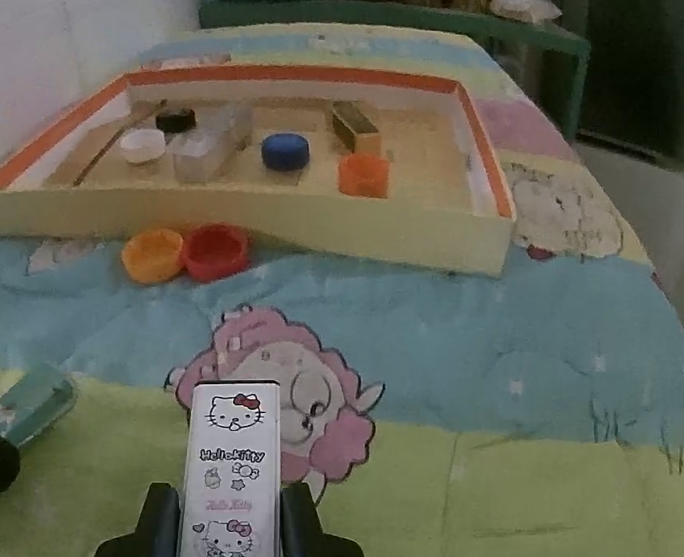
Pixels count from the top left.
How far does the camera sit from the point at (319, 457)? approx. 0.156m
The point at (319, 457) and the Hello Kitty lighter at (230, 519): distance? approx. 0.054m
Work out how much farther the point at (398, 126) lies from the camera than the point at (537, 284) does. approx. 0.136m
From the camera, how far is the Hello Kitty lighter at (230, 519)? approx. 0.105m
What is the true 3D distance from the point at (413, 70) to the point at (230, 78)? approx. 0.220m
